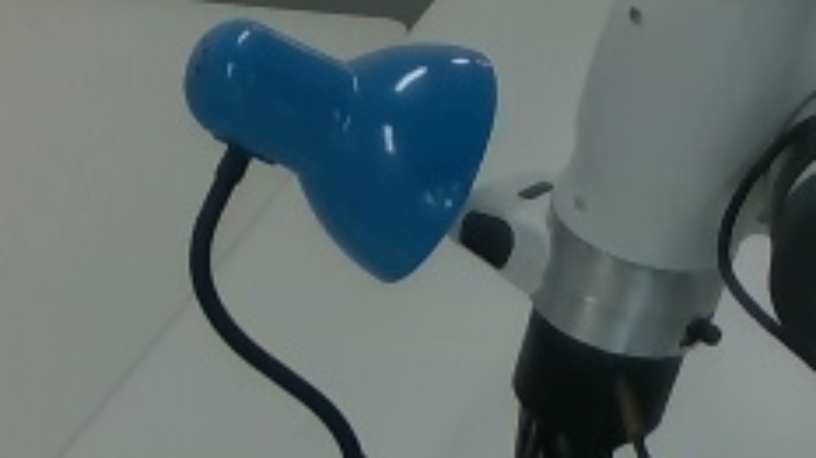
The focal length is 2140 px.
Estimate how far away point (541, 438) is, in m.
1.03
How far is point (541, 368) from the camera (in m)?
0.97
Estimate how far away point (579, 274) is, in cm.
93.1
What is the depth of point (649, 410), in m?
0.98
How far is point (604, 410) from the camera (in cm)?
97.1
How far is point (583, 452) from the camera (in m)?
0.98
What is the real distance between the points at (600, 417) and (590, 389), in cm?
1.6
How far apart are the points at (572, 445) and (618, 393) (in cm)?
3.5
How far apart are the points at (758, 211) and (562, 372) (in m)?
0.11
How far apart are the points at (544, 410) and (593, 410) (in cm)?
2.4
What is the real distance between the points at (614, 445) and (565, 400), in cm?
3.4
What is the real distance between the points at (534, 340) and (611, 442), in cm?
5.9
